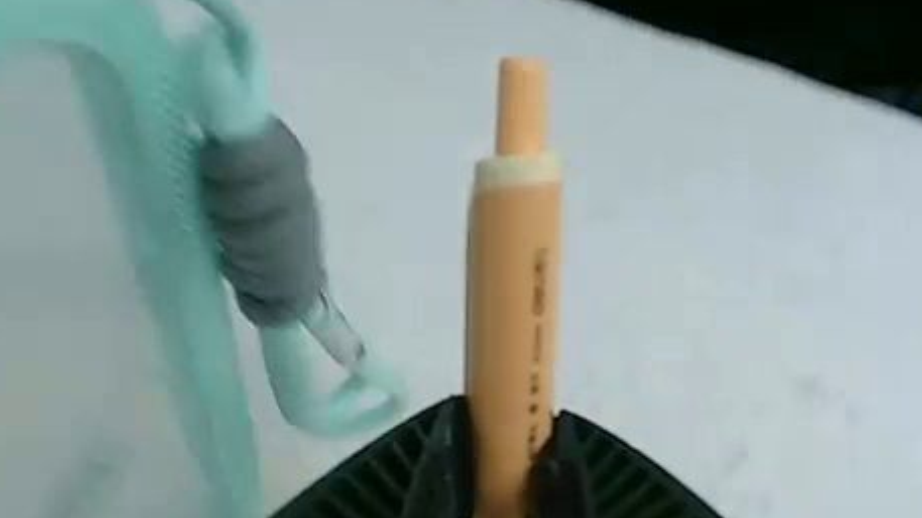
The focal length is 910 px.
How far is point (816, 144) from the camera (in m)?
0.421
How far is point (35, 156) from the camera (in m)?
0.352
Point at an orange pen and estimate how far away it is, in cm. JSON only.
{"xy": [513, 337], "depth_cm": 12.9}
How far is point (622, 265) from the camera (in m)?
0.365
